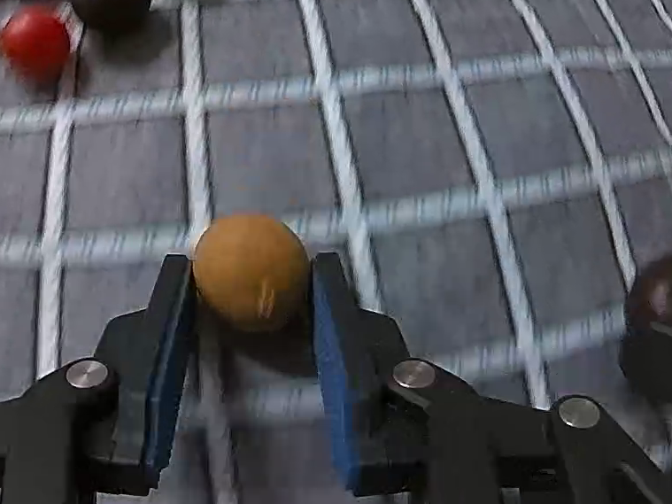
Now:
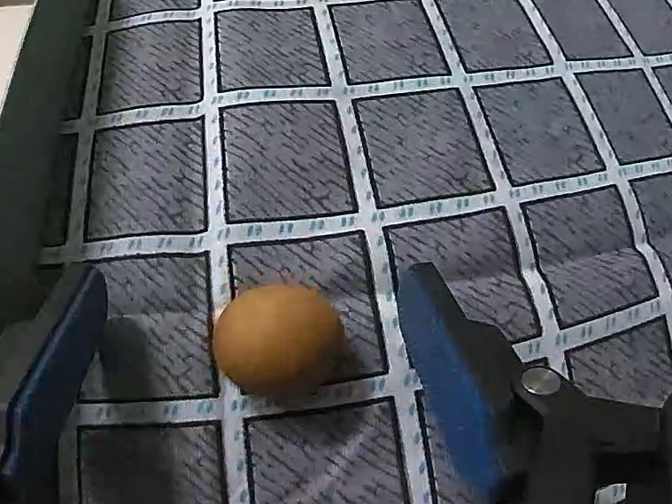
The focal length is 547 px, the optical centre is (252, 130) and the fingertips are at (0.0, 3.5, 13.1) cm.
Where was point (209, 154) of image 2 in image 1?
out of view
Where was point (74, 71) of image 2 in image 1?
out of view
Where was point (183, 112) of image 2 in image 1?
out of view
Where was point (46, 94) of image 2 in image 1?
out of view
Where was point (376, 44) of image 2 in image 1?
[109, 184]
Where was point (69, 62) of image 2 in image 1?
out of view
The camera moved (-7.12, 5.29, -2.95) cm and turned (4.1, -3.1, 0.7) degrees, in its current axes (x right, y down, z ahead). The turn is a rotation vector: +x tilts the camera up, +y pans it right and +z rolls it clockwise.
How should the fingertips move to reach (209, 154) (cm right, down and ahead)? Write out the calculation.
Same point in image 1: out of view, so can't triangulate
Depth by eye ≈ 15.1 cm
Right of the camera = (x - centre x) × depth / focal length = (209 - 252) × 15.1 / 547 = -1.2 cm
Down from the camera = (y - centre y) × depth / focal length = (154 - 130) × 15.1 / 547 = 0.7 cm
From the fingertips = (right, down, depth) - fingertips = (-1.2, 0.7, 15.1) - (0.0, 3.5, 13.1) = (-1.2, -2.8, 2.0) cm
If I closed now, would that point be between the fingertips? no
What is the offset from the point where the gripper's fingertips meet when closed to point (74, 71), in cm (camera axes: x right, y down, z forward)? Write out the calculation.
Same point in image 1: out of view, so can't triangulate
Depth by eye ≈ 17.2 cm
Right of the camera ≈ -5.8 cm
Down from the camera ≈ -1.9 cm
From the fingertips = (right, down, depth) - fingertips = (-5.8, -1.9, 17.2) - (0.0, 3.5, 13.1) = (-5.8, -5.4, 4.1) cm
If I closed now, would that point be between the fingertips? no
